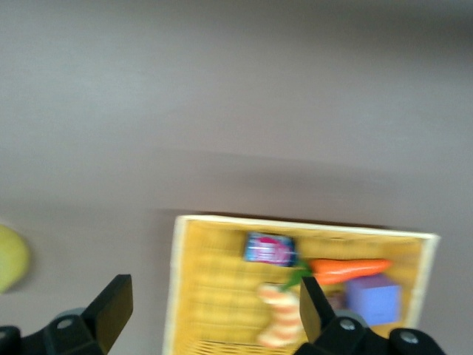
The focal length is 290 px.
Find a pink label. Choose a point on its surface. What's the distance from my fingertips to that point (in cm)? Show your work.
Where the fingertips would meet: at (219, 282), depth ≈ 16.4 cm
Pink label: at (270, 250), depth ≈ 43.2 cm
Forward = object depth - fingertip depth = 43.2 - 16.4 = 26.8 cm
Right of the fingertips ≈ 5.9 cm
Down from the fingertips ≈ 4.8 cm
Distance = √(forward² + right² + down²) = √(26.8² + 5.9² + 4.8²) = 27.9 cm
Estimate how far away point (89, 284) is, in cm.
47.1
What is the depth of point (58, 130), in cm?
43.0
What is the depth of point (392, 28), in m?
0.436
